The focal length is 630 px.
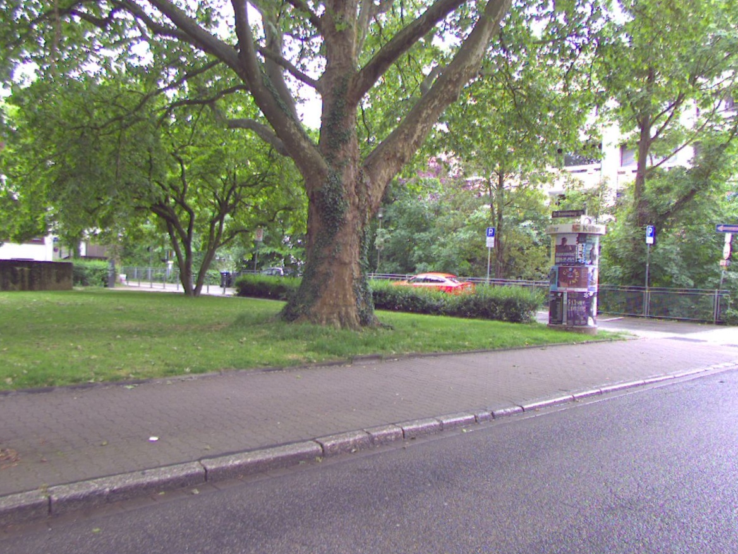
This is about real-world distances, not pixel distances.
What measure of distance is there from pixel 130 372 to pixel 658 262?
77.1 feet

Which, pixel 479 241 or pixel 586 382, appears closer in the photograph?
pixel 586 382

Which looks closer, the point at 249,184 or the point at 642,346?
the point at 642,346

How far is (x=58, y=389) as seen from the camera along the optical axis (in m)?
6.77

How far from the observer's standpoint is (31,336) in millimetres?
9913

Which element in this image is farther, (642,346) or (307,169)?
(642,346)

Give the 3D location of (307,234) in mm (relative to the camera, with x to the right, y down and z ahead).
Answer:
(-1259, -827, 12602)

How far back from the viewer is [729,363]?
41.8 ft

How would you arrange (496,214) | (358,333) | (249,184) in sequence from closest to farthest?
(358,333)
(249,184)
(496,214)

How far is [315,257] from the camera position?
12.3 meters

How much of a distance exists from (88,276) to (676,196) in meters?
28.5

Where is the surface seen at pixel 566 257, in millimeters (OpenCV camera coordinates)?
(5089, -496, 16802)

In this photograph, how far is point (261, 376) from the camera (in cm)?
829

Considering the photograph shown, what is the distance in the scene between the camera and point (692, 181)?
25.8 metres

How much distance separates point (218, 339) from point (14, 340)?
10.4ft

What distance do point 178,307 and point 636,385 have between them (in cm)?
1226

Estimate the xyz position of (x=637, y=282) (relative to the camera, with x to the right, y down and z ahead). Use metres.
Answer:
(10.78, 0.22, 26.30)

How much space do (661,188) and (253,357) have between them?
2333cm

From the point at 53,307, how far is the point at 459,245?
22594 millimetres

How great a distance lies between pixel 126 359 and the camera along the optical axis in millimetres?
8138

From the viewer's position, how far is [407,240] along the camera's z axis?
3588cm

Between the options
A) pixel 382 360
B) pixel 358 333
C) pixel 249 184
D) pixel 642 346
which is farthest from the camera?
pixel 249 184

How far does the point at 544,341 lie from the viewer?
13.9 metres
